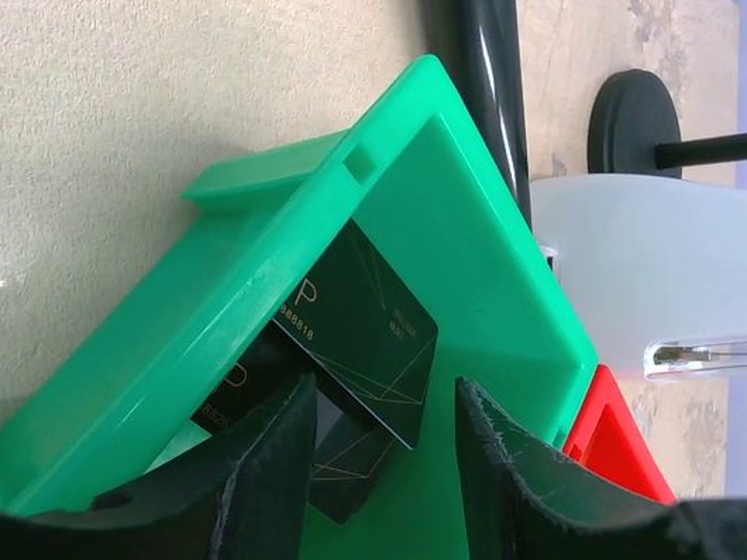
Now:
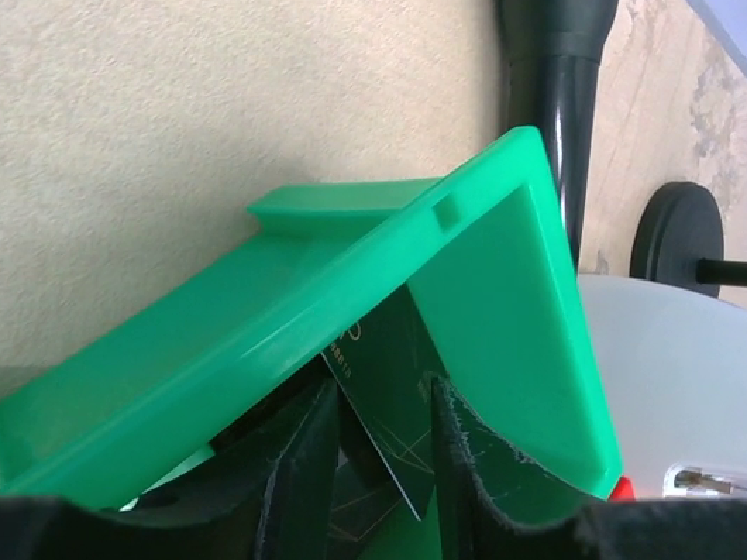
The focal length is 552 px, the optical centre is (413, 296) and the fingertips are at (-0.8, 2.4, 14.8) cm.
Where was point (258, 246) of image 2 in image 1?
[202, 229]
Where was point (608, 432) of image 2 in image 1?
[573, 324]
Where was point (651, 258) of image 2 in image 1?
[607, 153]
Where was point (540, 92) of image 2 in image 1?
out of view
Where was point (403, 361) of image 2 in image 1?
[370, 307]
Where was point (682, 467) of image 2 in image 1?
[660, 344]
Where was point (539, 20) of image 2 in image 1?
out of view
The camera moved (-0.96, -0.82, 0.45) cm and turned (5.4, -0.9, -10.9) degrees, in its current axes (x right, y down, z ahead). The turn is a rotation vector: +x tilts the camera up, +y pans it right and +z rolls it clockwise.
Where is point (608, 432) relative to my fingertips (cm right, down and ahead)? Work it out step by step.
Same point in image 1: (573, 324)
Lens distortion: small
Corrected for the turn = (573, 324) rotated by (-5.4, 0.9, 10.9) degrees = (571, 408)
Disparity in x = 571 - 608 = -37 px
Pixels from centre = 571 - 413 = 158 px
Depth = (focal length * move right - pixels from centre * move ahead) / disparity = (552 * (-0.96) - 158 * 0.45) / (-37) = (-529.92 - 71.1) / (-37) = -601.02 / (-37) = 16.2 cm
Right of the camera = (x - centre x) * depth / focal length = (608 - 413) * 16.2 / 552 = 5.7 cm
Down from the camera = (y - centre y) * depth / focal length = (432 - 296) * 16.2 / 552 = 4.0 cm
From the fingertips = (right, down, depth) - fingertips = (5.7, 4.0, 16.2) - (-0.8, 2.4, 14.8) = (6.5, 1.6, 1.4) cm
Would closing now pinch that exact spot? no
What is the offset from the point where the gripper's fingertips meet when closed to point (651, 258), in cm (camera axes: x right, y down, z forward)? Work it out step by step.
Same point in image 1: (607, 153)
Lens distortion: small
Corrected for the turn = (607, 153) rotated by (-5.4, 0.9, 10.9) degrees = (632, 246)
Disparity in x = 632 - 651 = -19 px
Pixels from centre = 632 - 413 = 219 px
Depth = (focal length * move right - pixels from centre * move ahead) / disparity = (552 * (-0.96) - 219 * 0.45) / (-19) = (-529.92 - 98.55) / (-19) = -628.47 / (-19) = 33.1 cm
Right of the camera = (x - centre x) * depth / focal length = (651 - 413) * 33.1 / 552 = 14.3 cm
Down from the camera = (y - centre y) * depth / focal length = (258 - 296) * 33.1 / 552 = -2.3 cm
From the fingertips = (right, down, depth) - fingertips = (14.3, -2.3, 33.1) - (-0.8, 2.4, 14.8) = (15.1, -4.7, 18.3) cm
Would closing now pinch that exact spot? no
